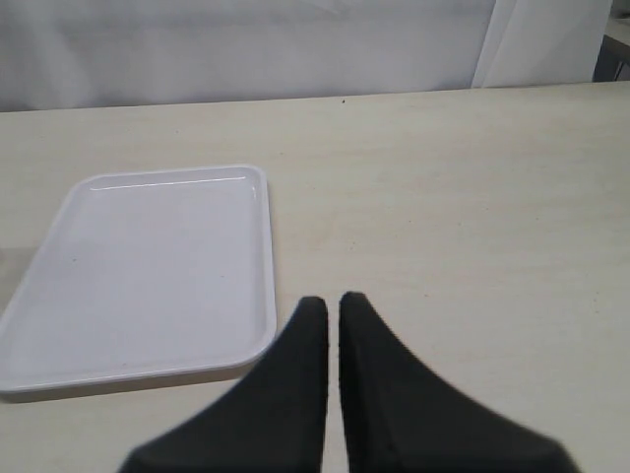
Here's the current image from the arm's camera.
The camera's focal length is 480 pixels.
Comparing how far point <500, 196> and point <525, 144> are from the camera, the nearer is point <500, 196>.
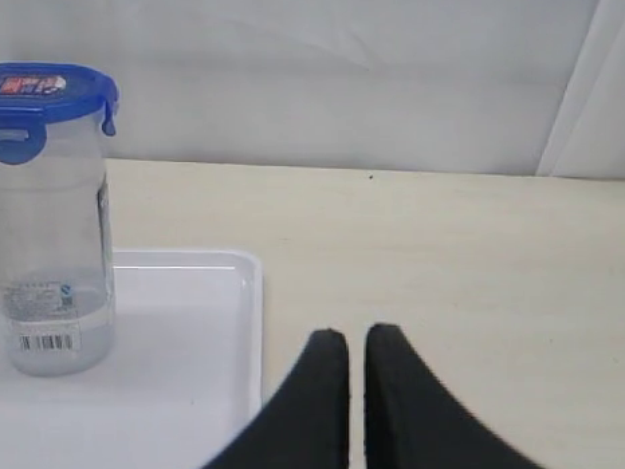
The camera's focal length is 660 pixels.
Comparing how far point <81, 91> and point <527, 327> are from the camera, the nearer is point <81, 91>.
